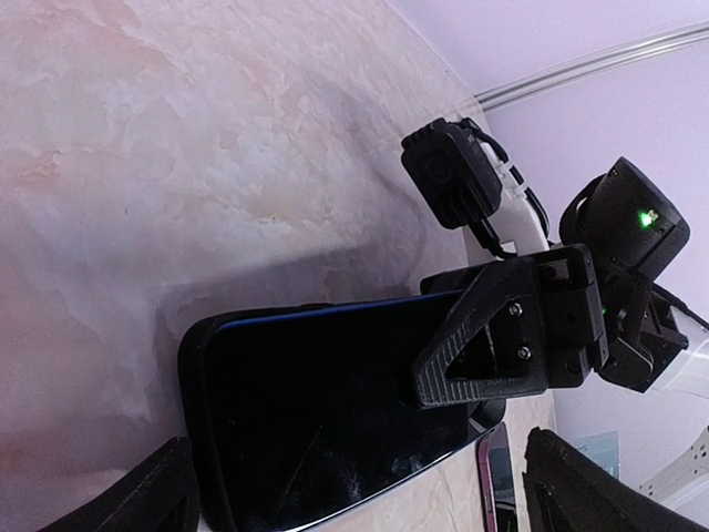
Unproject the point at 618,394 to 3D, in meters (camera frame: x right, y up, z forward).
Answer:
(0.510, -0.246, 0.614)

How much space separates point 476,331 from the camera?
0.521 ft

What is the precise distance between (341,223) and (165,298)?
0.104 metres

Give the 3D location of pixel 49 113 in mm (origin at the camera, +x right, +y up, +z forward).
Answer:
(-88, 44, 82)

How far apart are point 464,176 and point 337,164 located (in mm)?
67

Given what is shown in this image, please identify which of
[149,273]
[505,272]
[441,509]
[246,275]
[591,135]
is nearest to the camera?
[149,273]

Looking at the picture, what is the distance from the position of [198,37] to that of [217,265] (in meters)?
0.099

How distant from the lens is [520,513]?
344mm

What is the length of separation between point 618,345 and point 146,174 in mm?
257

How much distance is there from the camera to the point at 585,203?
0.754 feet

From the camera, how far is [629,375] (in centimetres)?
20.2

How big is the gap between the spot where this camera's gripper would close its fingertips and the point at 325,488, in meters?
0.029

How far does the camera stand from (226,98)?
0.144m

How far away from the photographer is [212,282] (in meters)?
0.122

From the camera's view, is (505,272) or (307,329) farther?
(505,272)

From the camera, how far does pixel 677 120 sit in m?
0.531

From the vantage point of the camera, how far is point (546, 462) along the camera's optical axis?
3.22 inches

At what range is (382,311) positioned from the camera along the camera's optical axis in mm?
143

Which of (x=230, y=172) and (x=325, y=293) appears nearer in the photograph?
(x=230, y=172)

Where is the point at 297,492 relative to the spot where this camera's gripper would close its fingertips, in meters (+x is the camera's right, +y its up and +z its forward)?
(-0.019, -0.018, 0.011)

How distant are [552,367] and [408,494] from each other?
0.327 feet

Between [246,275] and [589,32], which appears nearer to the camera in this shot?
[246,275]

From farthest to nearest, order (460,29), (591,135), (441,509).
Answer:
(591,135), (460,29), (441,509)

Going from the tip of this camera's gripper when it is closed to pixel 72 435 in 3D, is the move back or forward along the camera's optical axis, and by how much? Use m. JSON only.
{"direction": "back", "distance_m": 0.022}

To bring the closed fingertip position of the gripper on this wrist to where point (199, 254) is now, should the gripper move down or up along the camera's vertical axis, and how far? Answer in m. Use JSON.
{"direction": "up", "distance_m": 0.055}

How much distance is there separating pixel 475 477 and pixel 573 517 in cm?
22.3

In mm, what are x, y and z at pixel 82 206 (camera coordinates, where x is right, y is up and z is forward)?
(-75, 17, 89)
